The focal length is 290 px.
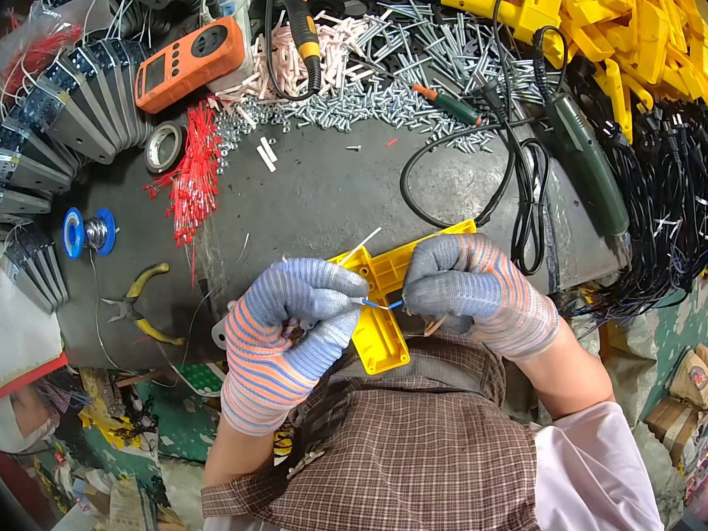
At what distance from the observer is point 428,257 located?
178 millimetres

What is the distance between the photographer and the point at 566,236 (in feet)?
0.89

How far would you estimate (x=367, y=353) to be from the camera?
0.27 metres

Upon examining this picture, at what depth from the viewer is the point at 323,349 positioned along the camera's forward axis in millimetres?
158

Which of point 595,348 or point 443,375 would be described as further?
point 595,348

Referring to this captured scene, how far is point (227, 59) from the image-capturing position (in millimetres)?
201

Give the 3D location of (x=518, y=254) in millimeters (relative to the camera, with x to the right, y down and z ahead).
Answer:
(174, -11, 270)

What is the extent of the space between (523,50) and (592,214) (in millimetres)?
231

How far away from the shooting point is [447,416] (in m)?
0.22

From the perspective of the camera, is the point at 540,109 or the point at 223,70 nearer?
the point at 223,70

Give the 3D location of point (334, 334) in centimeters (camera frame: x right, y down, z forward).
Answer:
(-1.1, 3.9, 16.1)

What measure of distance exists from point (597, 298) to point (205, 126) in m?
0.68

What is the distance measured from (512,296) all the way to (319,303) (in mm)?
113

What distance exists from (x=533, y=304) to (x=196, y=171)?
0.33 m

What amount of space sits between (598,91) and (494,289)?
0.38m

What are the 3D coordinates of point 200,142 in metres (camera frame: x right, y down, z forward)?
(-0.167, -0.129, 0.256)

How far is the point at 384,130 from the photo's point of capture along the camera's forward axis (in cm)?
26.2

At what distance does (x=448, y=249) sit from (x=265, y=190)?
0.19m

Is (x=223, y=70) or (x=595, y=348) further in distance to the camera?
(x=595, y=348)

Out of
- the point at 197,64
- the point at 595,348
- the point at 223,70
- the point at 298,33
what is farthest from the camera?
the point at 595,348

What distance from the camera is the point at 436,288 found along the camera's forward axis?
6.05 inches

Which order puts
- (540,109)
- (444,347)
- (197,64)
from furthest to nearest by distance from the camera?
1. (444,347)
2. (540,109)
3. (197,64)

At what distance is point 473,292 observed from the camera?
148 millimetres
